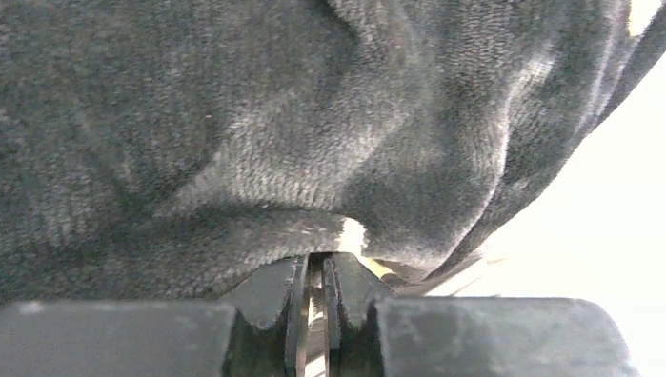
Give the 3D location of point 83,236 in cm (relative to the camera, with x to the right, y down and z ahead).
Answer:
(-5.2, 1.0, 8.3)

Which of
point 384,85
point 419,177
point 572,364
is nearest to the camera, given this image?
point 572,364

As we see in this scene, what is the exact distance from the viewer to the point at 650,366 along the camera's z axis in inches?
16.39

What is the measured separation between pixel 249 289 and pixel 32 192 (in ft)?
0.151

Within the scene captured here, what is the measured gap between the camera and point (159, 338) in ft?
0.105

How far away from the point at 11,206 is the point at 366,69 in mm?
83

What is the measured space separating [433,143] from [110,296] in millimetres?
99

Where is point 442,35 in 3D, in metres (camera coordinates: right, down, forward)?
(0.031, -0.043, 0.117)

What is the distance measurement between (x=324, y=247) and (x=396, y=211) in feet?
0.106

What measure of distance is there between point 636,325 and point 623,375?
50.8cm

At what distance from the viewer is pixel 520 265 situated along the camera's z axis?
1.331ft

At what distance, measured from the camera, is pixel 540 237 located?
427 millimetres

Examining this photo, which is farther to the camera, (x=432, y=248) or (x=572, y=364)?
(x=432, y=248)

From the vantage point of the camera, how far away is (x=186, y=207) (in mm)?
93

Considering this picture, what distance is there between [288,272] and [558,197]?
1.450 feet

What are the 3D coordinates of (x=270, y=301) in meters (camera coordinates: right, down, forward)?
(-0.012, 0.022, 0.080)

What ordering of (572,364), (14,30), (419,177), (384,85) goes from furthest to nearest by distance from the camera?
(419,177) → (384,85) → (14,30) → (572,364)

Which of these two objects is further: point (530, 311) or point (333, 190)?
point (333, 190)

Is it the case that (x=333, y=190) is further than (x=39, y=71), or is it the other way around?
(x=333, y=190)

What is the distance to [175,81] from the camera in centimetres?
8.4

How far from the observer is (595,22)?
12.4 cm

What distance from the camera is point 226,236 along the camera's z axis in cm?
9.8

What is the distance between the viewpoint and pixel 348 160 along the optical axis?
0.111 meters
